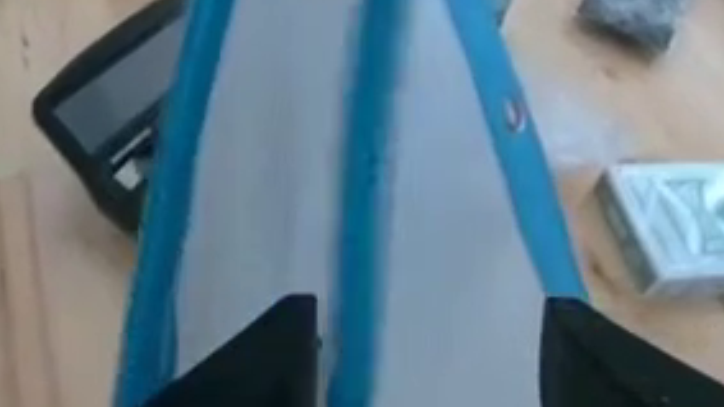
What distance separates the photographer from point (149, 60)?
34.4 cm

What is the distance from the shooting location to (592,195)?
41.1 centimetres

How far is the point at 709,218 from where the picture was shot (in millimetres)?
391

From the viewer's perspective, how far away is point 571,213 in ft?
1.320

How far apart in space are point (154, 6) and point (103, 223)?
0.311 ft

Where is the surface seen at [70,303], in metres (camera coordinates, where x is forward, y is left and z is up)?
(0.313, 0.110, -0.038)

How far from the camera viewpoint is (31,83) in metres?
0.374

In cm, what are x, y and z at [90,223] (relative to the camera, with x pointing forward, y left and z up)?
(33.5, 11.0, -0.8)

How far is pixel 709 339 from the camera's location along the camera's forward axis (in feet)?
1.221

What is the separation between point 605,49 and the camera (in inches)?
19.19

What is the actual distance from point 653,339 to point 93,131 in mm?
251

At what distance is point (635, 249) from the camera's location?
379 millimetres

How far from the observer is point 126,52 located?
1.110 ft

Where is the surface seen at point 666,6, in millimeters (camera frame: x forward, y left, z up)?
(496, -182, 118)
